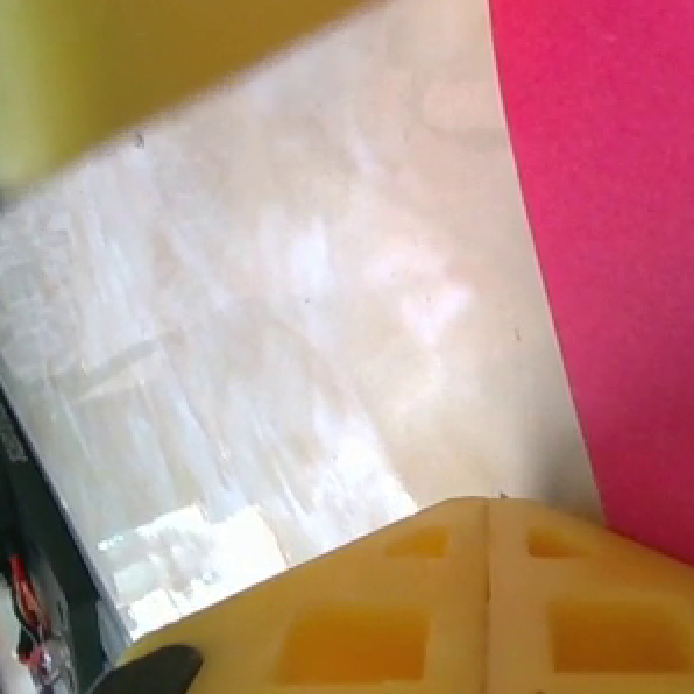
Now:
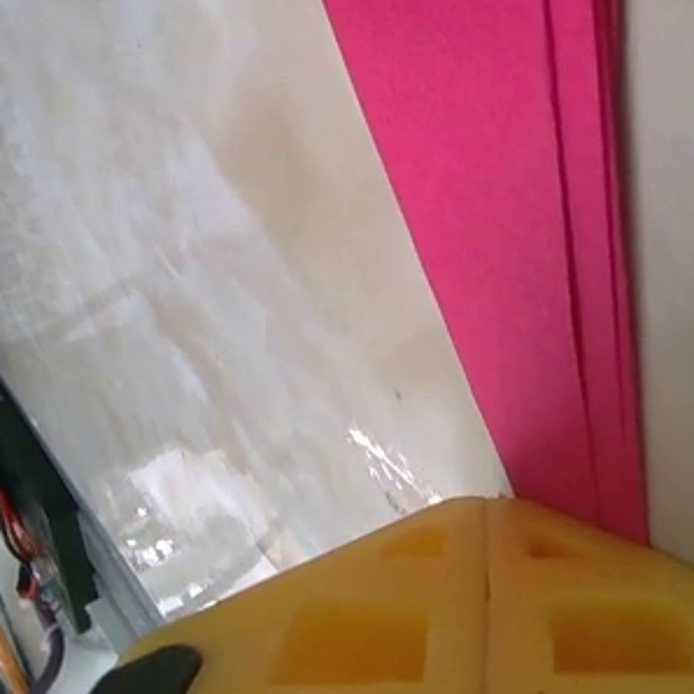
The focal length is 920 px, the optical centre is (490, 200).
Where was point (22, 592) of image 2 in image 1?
[21, 656]
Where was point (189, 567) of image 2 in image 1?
out of view
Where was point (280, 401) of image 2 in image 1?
out of view
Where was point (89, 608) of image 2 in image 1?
out of view
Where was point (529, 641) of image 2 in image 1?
on the gripper
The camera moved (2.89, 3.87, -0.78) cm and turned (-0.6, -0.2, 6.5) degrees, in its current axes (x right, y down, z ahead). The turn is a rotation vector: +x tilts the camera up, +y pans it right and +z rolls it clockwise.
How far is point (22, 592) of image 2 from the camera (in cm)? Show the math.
Same point in image 1: (21, 656)
Lens distortion: small
With the camera's turn undone = (21, 656) rotated by (0.6, 0.2, -6.5) degrees = (81, 693)
Parallax in y = 693 - 592 = 101 px
Pixels from centre = 693 - 200 = 493 px
Depth = (focal length × move down - pixels from centre × move ahead) / parallax = (920 × 3.87 - 493 × (-0.78)) / 101 = (3560.4 - (-384.54)) / 101 = 3944.94 / 101 = 39.1 cm
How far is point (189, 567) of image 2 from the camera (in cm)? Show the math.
Same point in image 1: out of view, so can't triangulate
Depth ≈ 21.0 cm
